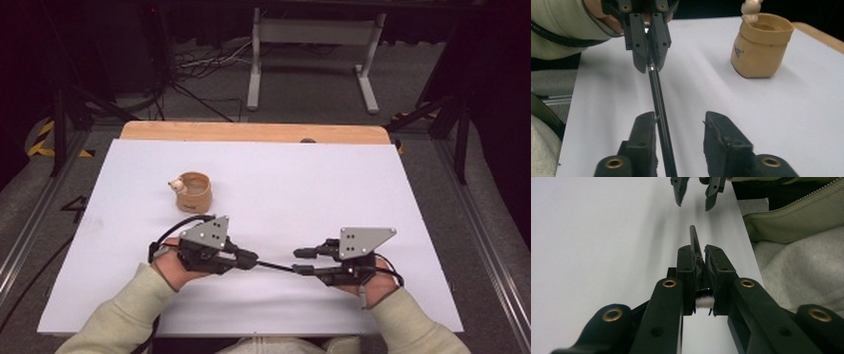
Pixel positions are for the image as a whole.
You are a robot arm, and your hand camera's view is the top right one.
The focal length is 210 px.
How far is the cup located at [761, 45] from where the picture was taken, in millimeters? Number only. 293
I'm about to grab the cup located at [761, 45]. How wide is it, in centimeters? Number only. 7.4
